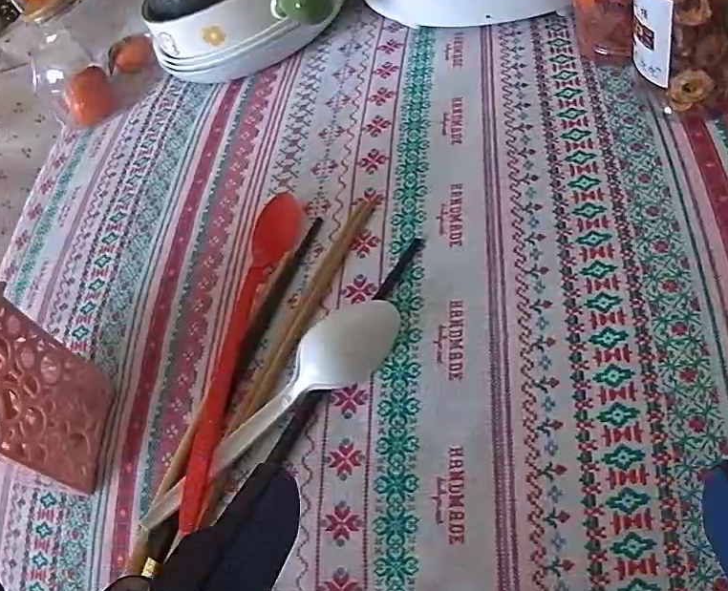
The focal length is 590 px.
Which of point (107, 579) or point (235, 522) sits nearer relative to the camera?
point (235, 522)

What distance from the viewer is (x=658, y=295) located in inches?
9.15

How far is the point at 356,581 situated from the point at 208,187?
0.259 meters

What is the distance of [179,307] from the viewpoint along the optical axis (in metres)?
0.327

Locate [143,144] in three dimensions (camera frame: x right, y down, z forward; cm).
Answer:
(-17.7, -11.5, 43.0)

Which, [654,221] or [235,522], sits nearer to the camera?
[235,522]

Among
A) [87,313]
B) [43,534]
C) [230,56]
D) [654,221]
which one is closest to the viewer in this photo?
[654,221]

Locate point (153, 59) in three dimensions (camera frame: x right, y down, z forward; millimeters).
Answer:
(-208, -216, 500)

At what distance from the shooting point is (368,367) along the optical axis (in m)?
0.262

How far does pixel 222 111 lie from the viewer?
1.359 feet

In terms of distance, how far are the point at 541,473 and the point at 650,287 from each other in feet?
0.314

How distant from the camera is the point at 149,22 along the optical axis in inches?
15.26

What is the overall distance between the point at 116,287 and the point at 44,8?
259 millimetres

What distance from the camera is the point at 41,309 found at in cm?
37.2

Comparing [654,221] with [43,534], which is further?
[43,534]

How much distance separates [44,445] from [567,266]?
271 millimetres

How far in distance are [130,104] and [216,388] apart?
0.324 metres

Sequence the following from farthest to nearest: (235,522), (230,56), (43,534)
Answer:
(230,56) > (43,534) > (235,522)

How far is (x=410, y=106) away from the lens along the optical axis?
0.348 meters

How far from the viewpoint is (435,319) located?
0.875 feet

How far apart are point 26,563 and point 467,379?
10.87 inches

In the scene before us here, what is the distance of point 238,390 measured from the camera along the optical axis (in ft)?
0.932

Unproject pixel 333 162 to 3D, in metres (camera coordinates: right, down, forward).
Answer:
(-0.020, -0.078, 0.345)
